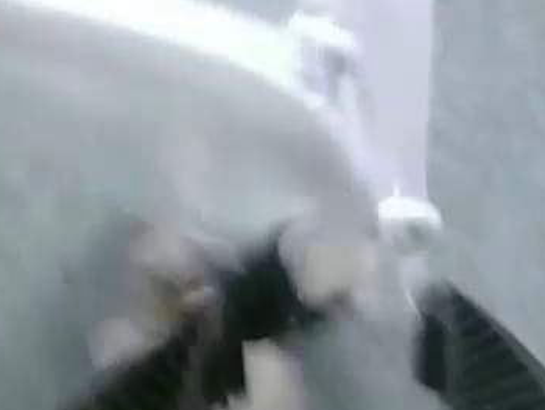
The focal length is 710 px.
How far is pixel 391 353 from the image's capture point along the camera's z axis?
30.2 centimetres

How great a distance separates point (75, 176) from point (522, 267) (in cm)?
21.2

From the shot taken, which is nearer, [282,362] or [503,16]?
[282,362]

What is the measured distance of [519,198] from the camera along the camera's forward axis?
35.4cm

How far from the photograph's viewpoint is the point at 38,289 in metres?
0.26

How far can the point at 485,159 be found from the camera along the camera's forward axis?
0.35m

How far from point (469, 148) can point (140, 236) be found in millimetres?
172

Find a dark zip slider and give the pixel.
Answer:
[259, 300]

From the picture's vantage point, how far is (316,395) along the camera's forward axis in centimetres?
28.5

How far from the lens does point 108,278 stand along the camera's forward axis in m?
0.27

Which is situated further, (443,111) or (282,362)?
(443,111)

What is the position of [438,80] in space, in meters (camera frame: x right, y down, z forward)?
(0.085, -0.064, 0.360)

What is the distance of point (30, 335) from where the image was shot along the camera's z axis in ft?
0.84

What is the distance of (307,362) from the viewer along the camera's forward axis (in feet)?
0.95

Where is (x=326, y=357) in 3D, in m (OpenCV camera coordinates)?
(0.022, 0.063, 0.292)

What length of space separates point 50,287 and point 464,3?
0.859 feet

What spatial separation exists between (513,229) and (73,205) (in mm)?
208
